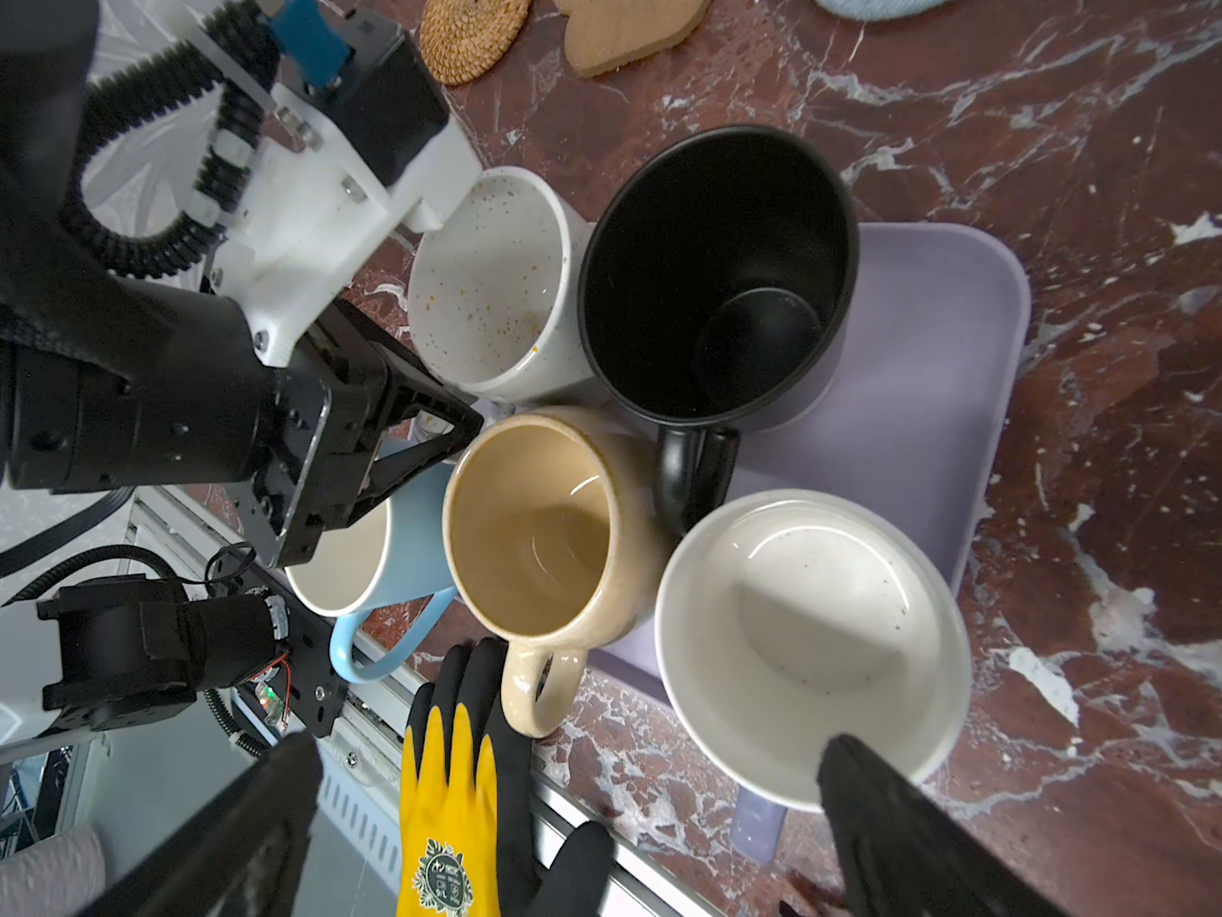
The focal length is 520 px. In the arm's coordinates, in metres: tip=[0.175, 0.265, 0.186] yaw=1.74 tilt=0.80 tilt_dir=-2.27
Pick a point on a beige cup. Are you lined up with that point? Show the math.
Beige cup: pixel (558, 545)
Where the gripper would land if lowered vertically: (758, 618)
Gap right in the image ~ -0.093 m
Gap up in the image ~ 0.029 m
Image right, in the arm's axes = (cos(yaw), sin(yaw)) = (cos(1.74), sin(1.74)) = (-0.168, 0.986)
Image up, in the arm's axes = (-sin(yaw), cos(yaw)) = (-0.986, -0.168)
Move = gap right * image right + gap up * image up = -0.093 * (-0.168, 0.986) + 0.029 * (-0.986, -0.168) = (-0.013, -0.097) m
New position = tip + move = (0.175, 0.265) + (-0.013, -0.097) = (0.162, 0.168) m
Length of the move = sqrt((-0.013)**2 + (-0.097)**2) = 0.098 m
Lined up (within 0.02 m)? 0.098 >= 0.02, so no
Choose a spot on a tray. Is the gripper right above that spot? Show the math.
Tray: pixel (894, 444)
Where the gripper would land if lowered vertically: (758, 618)
Gap right in the image ~ 0.057 m
Gap up in the image ~ 0.071 m
Image right, in the arm's axes = (cos(yaw), sin(yaw)) = (cos(1.74), sin(1.74)) = (-0.168, 0.986)
Image up, in the arm's axes = (-sin(yaw), cos(yaw)) = (-0.986, -0.168)
Move = gap right * image right + gap up * image up = 0.057 * (-0.168, 0.986) + 0.071 * (-0.986, -0.168) = (-0.080, 0.044) m
New position = tip + move = (0.175, 0.265) + (-0.080, 0.044) = (0.095, 0.309) m
Length of the move = sqrt((-0.080)**2 + 0.044**2) = 0.091 m
Lined up (within 0.02 m)? 0.091 >= 0.02, so no
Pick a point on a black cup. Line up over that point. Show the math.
Black cup: pixel (726, 240)
Where the gripper would land if lowered vertically: (758, 618)
Gap right in the image ~ 0.002 m
Gap up in the image ~ 0.150 m
Image right, in the arm's axes = (cos(yaw), sin(yaw)) = (cos(1.74), sin(1.74)) = (-0.168, 0.986)
Image up, in the arm's axes = (-sin(yaw), cos(yaw)) = (-0.986, -0.168)
Move = gap right * image right + gap up * image up = 0.002 * (-0.168, 0.986) + 0.150 * (-0.986, -0.168) = (-0.148, -0.023) m
New position = tip + move = (0.175, 0.265) + (-0.148, -0.023) = (0.027, 0.242) m
Length of the move = sqrt((-0.148)**2 + (-0.023)**2) = 0.150 m
Already lined up (within 0.02 m)? 0.150 >= 0.02, so no
